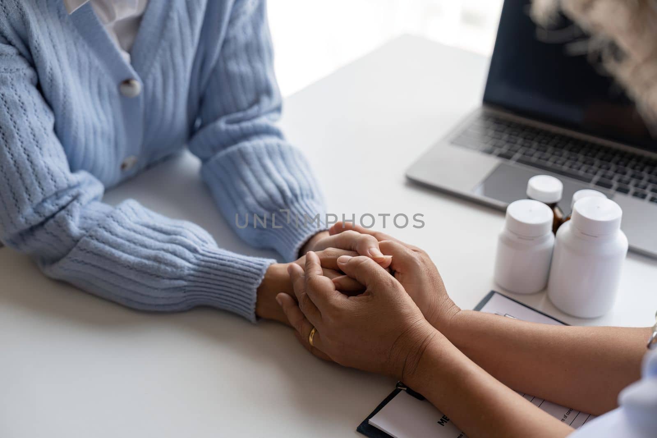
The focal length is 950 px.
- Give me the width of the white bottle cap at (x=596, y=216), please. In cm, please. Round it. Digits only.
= 4
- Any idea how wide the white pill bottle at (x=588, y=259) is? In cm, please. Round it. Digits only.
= 6
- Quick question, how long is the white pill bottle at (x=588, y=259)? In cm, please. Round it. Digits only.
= 10
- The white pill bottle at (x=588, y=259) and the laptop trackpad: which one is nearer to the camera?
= white pill bottle
